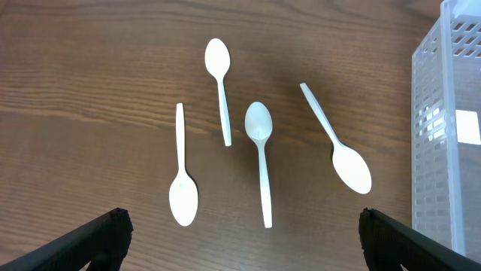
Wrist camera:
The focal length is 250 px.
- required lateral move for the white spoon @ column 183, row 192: Left
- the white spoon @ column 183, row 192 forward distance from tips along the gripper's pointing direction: 18.2 centimeters
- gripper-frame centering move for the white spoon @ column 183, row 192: Left by 7.6 centimeters, down by 13.3 centimeters
